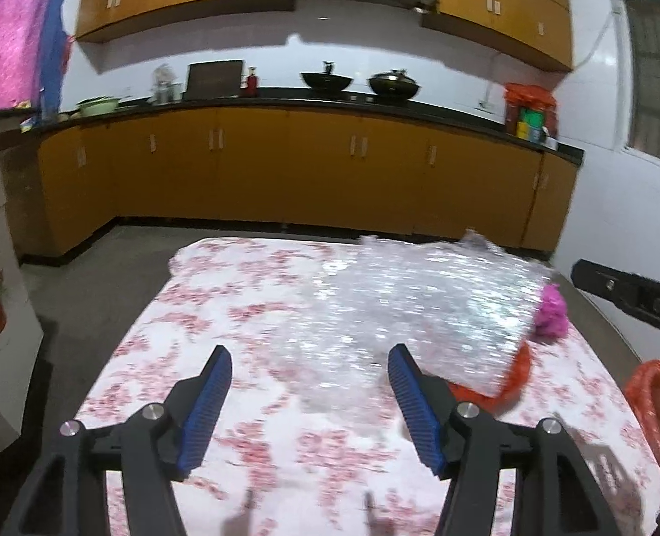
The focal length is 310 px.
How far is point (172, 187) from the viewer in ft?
5.221

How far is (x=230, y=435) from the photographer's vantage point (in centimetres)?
18.4

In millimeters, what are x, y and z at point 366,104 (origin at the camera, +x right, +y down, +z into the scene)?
(196, -846, 1415)

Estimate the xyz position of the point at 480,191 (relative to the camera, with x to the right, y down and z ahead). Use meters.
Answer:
(0.896, -0.455, 1.619)

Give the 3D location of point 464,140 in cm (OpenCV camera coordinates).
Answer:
(75.3, -70.8, 148.1)

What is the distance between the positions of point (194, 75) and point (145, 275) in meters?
1.476

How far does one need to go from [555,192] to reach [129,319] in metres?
2.459

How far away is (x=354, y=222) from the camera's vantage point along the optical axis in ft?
5.653

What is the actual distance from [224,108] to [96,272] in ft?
3.541

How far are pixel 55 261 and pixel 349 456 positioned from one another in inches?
75.59

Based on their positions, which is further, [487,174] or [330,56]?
[330,56]

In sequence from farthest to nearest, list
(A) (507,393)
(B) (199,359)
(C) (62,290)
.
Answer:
(C) (62,290) > (B) (199,359) > (A) (507,393)

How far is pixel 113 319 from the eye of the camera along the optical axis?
954mm

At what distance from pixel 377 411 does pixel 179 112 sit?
1.747 metres

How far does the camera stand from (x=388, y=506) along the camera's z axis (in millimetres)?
146

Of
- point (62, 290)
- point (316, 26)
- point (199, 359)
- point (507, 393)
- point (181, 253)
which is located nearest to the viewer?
point (507, 393)

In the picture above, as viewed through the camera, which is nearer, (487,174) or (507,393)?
(507,393)

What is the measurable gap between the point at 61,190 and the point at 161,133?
0.657 meters

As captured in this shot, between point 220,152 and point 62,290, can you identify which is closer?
point 62,290

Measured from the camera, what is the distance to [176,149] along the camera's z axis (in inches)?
58.33

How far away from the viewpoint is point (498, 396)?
199 mm

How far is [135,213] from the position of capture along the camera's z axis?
1655mm

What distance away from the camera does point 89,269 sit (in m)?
1.218
